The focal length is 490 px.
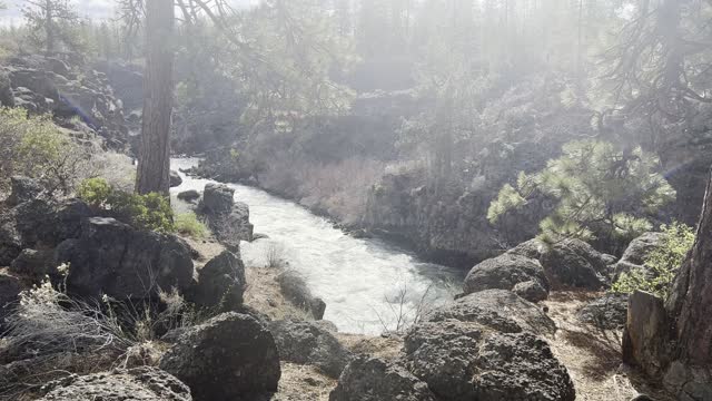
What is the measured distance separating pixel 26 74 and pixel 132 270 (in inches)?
843

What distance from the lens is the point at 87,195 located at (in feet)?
28.0

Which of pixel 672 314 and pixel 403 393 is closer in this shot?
pixel 403 393

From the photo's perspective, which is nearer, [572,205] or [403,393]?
[403,393]

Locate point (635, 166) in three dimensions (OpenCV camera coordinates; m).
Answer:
(4.63, -0.56, 8.10)

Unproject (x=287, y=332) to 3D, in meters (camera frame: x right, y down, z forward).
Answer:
(-0.94, 1.81, 6.71)

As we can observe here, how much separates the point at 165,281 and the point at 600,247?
9419 millimetres

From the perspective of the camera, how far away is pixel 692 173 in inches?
647

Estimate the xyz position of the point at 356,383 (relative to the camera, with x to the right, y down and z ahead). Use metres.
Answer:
(0.00, 1.51, 4.04)

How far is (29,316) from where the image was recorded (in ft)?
16.4

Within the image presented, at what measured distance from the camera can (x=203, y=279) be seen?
8.38m

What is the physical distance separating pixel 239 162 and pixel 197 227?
29.3m

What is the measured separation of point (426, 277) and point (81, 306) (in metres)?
14.0

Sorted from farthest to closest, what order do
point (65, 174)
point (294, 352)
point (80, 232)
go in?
point (65, 174), point (80, 232), point (294, 352)

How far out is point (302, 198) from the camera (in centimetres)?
3231

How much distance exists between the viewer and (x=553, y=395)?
3.97 meters

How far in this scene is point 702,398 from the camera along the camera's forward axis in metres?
4.06

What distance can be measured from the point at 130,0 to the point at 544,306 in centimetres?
1012

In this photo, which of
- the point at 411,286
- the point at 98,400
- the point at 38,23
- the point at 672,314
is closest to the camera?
the point at 98,400

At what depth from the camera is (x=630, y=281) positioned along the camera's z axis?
5949 millimetres

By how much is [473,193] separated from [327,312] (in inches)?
455

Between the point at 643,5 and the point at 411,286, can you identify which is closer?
the point at 643,5

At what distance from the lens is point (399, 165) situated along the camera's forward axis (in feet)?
96.8
